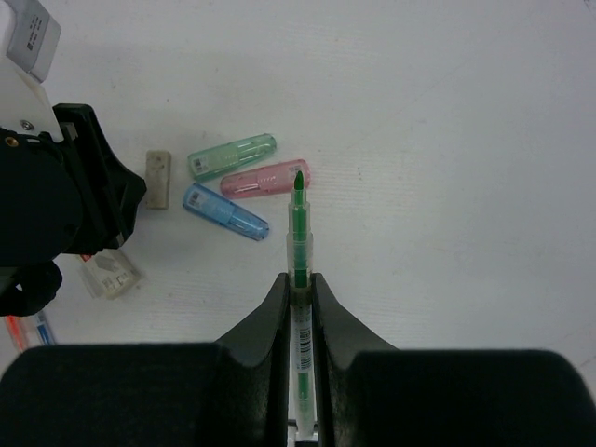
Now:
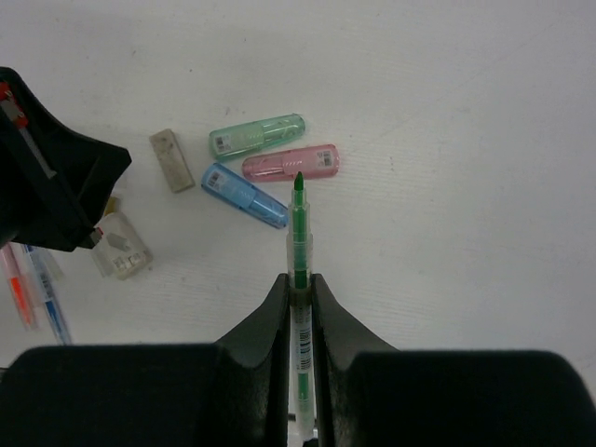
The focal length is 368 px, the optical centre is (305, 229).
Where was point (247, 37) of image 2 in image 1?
[218, 67]
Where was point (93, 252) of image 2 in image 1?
[83, 275]
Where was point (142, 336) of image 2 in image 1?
hidden
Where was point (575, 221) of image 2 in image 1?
[532, 215]
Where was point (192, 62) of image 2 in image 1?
[168, 92]
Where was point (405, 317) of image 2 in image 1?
[383, 316]
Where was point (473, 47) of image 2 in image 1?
[425, 64]
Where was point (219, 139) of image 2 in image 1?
[197, 161]
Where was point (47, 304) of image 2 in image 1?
[39, 327]
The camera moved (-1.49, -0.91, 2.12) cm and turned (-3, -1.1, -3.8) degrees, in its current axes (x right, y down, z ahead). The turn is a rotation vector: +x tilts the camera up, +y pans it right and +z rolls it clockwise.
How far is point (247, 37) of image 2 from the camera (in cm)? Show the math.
In image 1: (218, 67)
Lens distortion: small
With the camera's turn undone = (218, 67) rotated by (3, 1.1, 3.8) degrees = (235, 39)
Shift in x = 235 - 247 = -12 px
Pixels from centre = 235 - 305 = -70 px
Depth = (focal length · move right - pixels from centre · move ahead) / shift = (368 · (-1.49) - (-70) · 2.12) / (-12) = (-548.32 - (-148.4)) / (-12) = -399.92 / (-12) = 33.3 cm
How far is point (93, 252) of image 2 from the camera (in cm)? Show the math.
In image 1: (83, 275)
Lens distortion: small
With the camera's turn undone = (83, 275) rotated by (3, 1.1, 3.8) degrees = (92, 241)
Shift in y = 241 - 252 = -11 px
Pixels from centre = 241 - 229 = 12 px
Depth = (focal length · move down - pixels from centre · move ahead) / shift = (368 · (-0.91) - 12 · 2.12) / (-11) = (-334.88 - 25.44) / (-11) = -360.32 / (-11) = 32.8 cm
